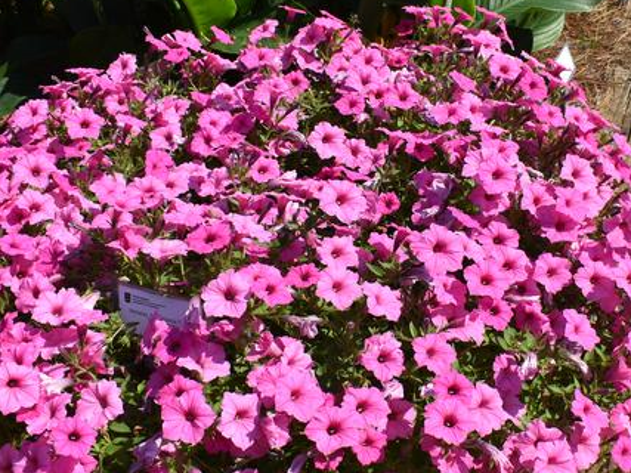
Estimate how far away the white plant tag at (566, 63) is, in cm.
291.6
